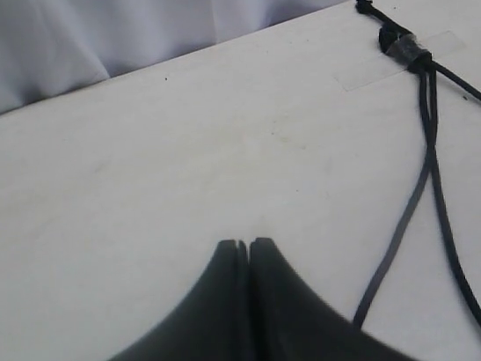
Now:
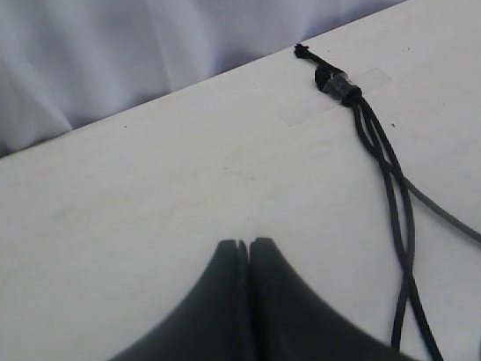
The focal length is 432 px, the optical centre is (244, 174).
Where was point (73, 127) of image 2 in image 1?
[110, 75]
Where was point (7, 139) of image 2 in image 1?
[41, 84]
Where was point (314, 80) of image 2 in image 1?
[377, 40]
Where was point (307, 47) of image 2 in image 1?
[370, 2]
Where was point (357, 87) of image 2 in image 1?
[428, 52]
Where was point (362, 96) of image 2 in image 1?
[433, 62]
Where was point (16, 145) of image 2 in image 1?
[50, 91]
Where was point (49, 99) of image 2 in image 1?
[87, 42]
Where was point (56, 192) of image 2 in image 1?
[91, 145]
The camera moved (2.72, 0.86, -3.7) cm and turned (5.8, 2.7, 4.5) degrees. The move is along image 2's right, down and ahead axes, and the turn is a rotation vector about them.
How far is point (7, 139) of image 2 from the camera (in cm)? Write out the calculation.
In image 1: (41, 84)
Lens distortion: small
Corrected for the turn = (41, 84) rotated by (-5.8, -2.7, -4.5) degrees = (14, 144)
Disparity in x = 14 - 7 = 7 px, too small to triangulate
Depth by eye: about 51.4 cm
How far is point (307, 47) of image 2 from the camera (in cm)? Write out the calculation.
In image 1: (370, 2)
Lens distortion: small
Corrected for the turn = (370, 2) rotated by (-5.8, -2.7, -4.5) degrees = (333, 44)
Disparity in x = 333 - 307 = 26 px
Pixels from centre = 333 - 244 = 89 px
Depth = (focal length * move right - pixels from centre * move ahead) / disparity = (432 * 2.72 - 89 * (-3.7)) / 26 = (1175.04 - (-329.3)) / 26 = 1504.34 / 26 = 57.9 cm
